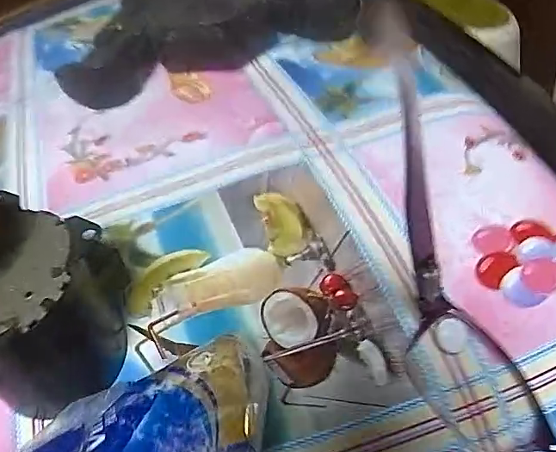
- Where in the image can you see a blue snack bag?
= <154, 429>
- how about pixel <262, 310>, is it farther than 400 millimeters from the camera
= No.
